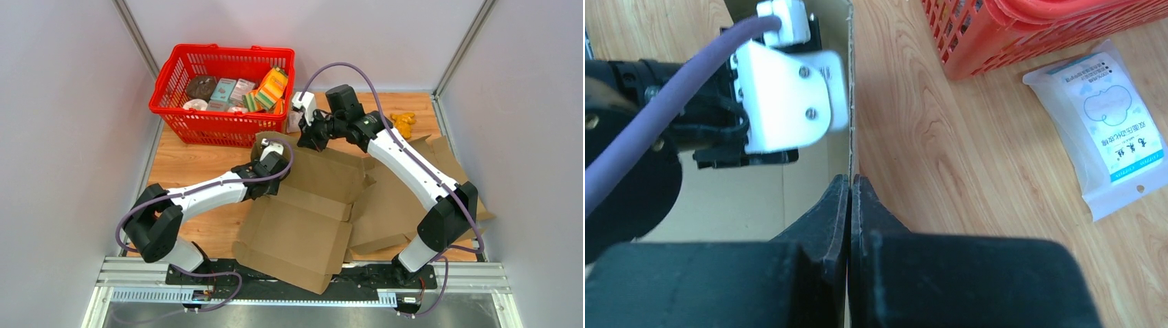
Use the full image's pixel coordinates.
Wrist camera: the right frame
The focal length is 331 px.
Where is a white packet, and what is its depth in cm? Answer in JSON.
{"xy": [1112, 126], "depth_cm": 32.6}
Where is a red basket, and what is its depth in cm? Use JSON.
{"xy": [1058, 15], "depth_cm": 14.5}
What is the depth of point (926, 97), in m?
0.385
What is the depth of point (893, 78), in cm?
39.0
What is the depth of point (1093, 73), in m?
0.334
